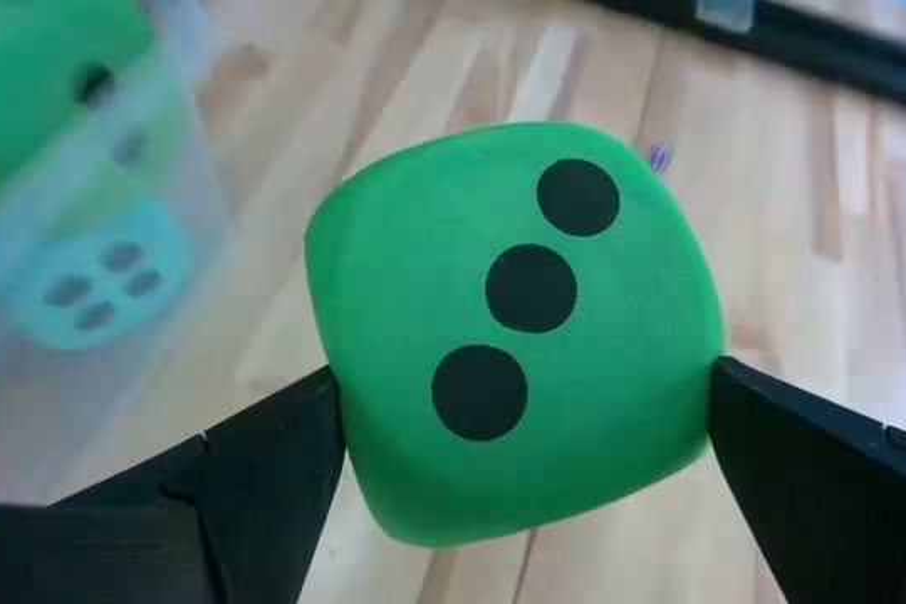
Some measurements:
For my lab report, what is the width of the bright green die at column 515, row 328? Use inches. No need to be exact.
3 inches or so.
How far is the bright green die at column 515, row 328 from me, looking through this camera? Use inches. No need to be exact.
4 inches or so.
